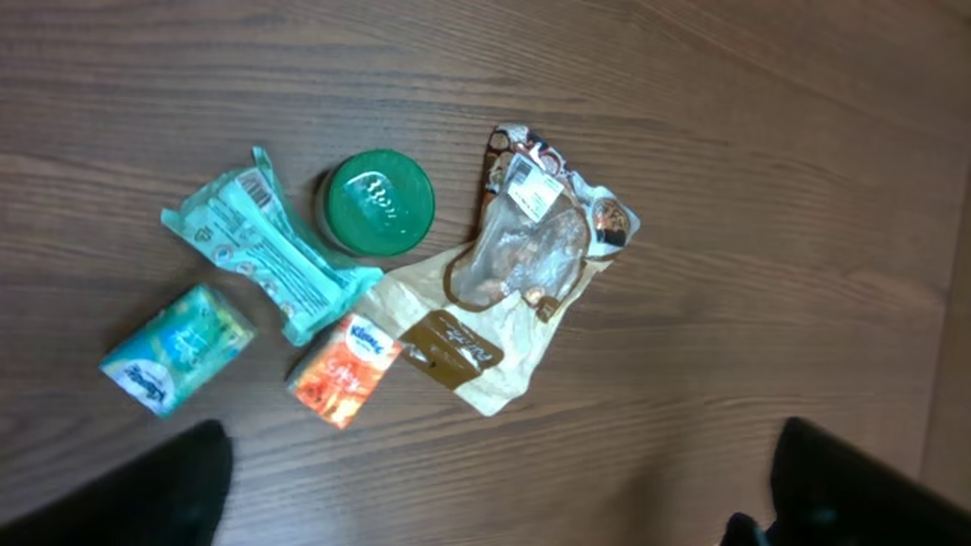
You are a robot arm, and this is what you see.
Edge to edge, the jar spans 6.6cm.
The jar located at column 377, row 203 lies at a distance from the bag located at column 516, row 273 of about 14.4cm.
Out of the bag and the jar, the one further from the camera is the bag.
